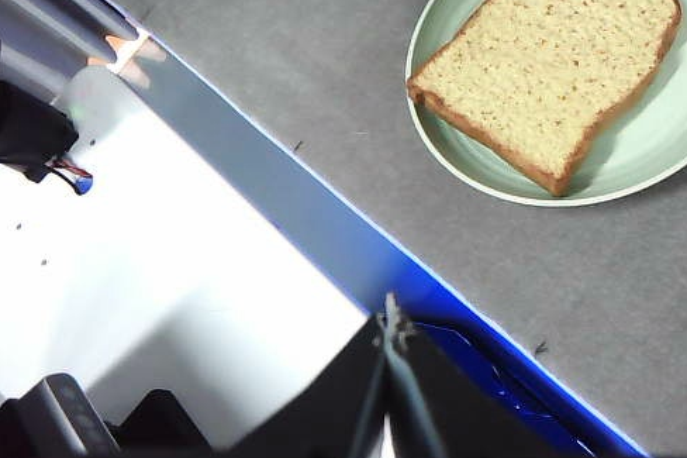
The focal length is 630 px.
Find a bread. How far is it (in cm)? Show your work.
Position in the image: (568, 42)
Edges: (486, 0), (625, 109)
Size in the image = √((625 − 486)² + (109 − 0)²) = 177 px
Real size ≈ 11.0 cm
Depth = focal length × real size ÷ size in the image = 630 × 11.0 ÷ 177 = 39.2 cm
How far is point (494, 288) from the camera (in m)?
0.367
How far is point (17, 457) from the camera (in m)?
0.361
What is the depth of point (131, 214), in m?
0.483
